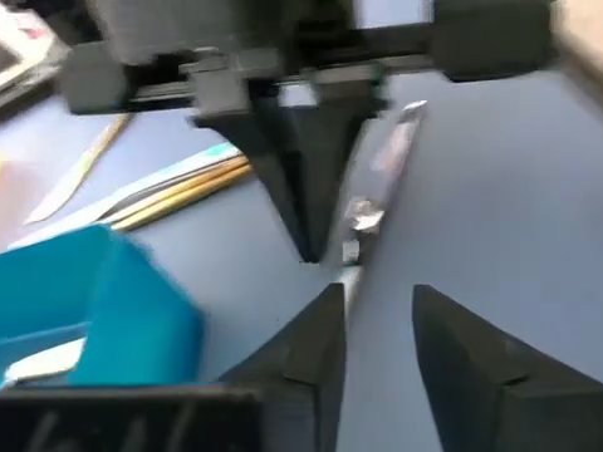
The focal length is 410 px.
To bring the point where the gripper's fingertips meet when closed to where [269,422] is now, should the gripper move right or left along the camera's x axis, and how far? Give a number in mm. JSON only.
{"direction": "left", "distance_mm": 24}

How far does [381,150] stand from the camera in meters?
0.223

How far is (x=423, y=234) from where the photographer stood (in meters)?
0.181

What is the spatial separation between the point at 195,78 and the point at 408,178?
111mm

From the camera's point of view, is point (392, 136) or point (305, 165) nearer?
point (305, 165)

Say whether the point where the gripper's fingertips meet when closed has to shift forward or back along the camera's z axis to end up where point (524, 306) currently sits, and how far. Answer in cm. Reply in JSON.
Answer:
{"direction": "forward", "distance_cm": 3.6}

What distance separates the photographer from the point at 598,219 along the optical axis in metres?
0.150

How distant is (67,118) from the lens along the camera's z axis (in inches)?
17.74

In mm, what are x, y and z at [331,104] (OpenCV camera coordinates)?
(11, -42, 142)

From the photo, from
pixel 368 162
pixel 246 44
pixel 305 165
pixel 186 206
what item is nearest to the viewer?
pixel 246 44

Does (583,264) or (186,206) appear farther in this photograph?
(186,206)

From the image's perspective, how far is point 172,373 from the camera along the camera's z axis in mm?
178

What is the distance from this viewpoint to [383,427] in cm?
14.3

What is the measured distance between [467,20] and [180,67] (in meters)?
0.102

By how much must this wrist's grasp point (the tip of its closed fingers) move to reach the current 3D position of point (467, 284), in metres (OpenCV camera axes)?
(0.046, 0.004, 0.051)

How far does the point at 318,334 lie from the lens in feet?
0.245

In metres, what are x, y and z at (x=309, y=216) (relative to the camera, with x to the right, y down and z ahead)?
(0.004, -0.004, 0.168)

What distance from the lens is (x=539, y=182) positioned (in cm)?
17.0

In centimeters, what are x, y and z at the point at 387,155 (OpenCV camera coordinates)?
(4.7, -3.9, 21.9)

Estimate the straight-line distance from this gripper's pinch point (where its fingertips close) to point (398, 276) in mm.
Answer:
70

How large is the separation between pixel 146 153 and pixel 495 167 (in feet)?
0.866

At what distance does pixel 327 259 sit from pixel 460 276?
64 mm

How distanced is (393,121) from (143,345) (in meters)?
0.172

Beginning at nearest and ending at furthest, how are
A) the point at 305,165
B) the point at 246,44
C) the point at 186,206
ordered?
the point at 246,44
the point at 305,165
the point at 186,206

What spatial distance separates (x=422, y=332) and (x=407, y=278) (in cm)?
8.3

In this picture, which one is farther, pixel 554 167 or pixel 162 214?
pixel 162 214

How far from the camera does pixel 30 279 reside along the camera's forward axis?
0.708 feet
